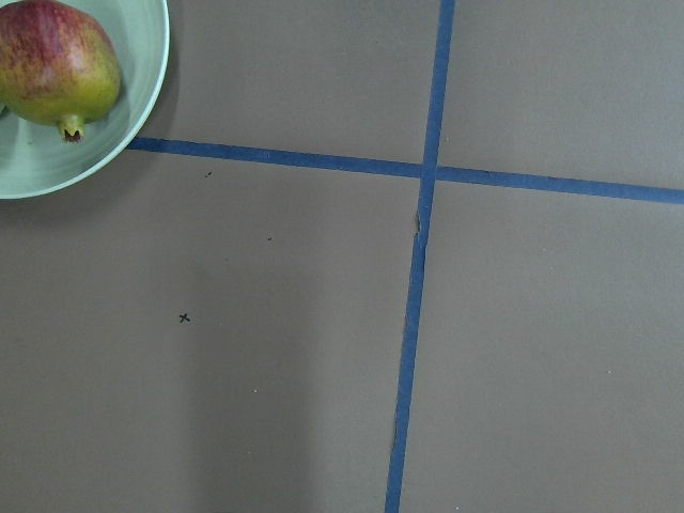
Camera distance of pixel (586, 191) (centimetres)?
35.6
Pixel (39, 100) or pixel (152, 323): which one is farther away from the camera?
pixel (152, 323)
So how far away from us is pixel (522, 224) in this picture (centimetres)?
35.7
